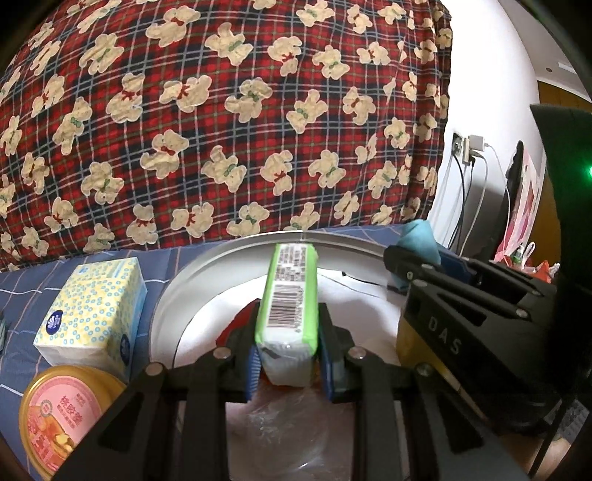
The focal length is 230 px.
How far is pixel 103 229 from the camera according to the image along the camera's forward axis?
0.272m

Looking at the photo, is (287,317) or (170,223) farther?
(170,223)

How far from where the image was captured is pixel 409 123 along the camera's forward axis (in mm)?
401

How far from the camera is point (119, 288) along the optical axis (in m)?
0.161

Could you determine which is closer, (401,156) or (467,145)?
(401,156)

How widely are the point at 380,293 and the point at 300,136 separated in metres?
0.276

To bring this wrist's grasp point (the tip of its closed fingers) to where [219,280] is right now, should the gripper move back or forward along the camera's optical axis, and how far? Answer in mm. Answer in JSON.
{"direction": "forward", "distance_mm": 100}

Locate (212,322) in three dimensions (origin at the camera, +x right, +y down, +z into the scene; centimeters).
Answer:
(-7.4, 6.6, 20.3)

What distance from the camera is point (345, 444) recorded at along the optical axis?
96mm

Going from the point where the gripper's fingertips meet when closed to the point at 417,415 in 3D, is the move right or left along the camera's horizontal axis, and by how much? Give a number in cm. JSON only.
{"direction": "right", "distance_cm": 4.1}

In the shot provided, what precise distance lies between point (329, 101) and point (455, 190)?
0.547 metres

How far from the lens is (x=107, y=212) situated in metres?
0.263

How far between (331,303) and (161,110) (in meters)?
0.338

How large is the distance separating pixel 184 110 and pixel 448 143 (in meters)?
0.679

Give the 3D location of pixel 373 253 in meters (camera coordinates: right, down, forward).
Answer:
(0.101, 0.000, 0.261)

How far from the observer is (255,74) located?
256mm

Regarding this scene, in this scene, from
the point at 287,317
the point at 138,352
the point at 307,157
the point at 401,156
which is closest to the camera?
the point at 287,317

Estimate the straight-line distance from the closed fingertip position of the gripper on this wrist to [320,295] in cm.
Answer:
13.2

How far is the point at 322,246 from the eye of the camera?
0.916 feet

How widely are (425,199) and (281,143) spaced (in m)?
0.387

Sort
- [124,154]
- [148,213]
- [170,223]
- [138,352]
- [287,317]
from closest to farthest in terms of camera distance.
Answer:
[287,317] → [138,352] → [124,154] → [148,213] → [170,223]

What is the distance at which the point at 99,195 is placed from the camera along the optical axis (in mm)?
243

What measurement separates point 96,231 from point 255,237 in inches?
10.91

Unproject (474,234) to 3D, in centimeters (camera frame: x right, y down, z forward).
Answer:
(77.1, -8.0, 71.0)

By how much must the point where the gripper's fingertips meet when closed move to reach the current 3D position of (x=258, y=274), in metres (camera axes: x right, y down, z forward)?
(-0.037, -0.009, 0.140)

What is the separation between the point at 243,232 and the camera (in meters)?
0.397

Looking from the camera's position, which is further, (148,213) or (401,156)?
(401,156)
